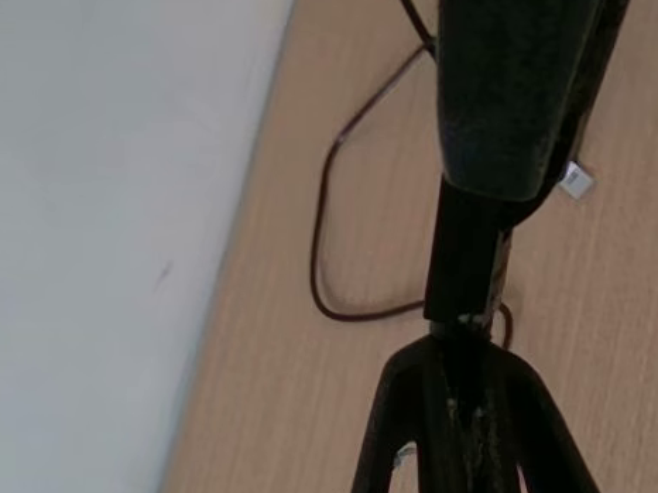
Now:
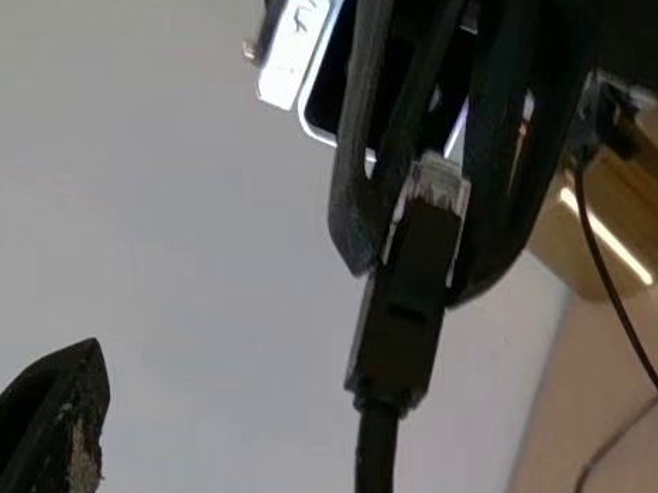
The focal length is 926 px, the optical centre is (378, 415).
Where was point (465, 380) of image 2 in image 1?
[182, 24]
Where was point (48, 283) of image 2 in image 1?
out of view
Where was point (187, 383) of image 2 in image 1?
out of view
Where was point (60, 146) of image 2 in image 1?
out of view
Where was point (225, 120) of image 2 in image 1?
out of view
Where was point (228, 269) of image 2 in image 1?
out of view
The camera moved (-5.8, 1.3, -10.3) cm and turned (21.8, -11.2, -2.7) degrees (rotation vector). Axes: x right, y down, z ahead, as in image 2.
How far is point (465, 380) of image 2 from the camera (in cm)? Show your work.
Same point in image 1: (182, 24)
Lens distortion: small
Corrected for the turn = (182, 24) rotated by (-21.8, 11.2, 2.7) degrees = (385, 398)
Shift in x = 385 - 465 = -80 px
Pixels from centre = 385 - 378 = 7 px
Depth = (focal length · move right - pixels from centre · move ahead) / shift = (926 · (-5.8) - 7 · (-10.3)) / (-80) = (-5370.8 - (-72.1)) / (-80) = -5298.7 / (-80) = 66.2 cm
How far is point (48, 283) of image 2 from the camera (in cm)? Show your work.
Same point in image 1: out of view, so can't triangulate
Depth by eye ≈ 49.0 cm
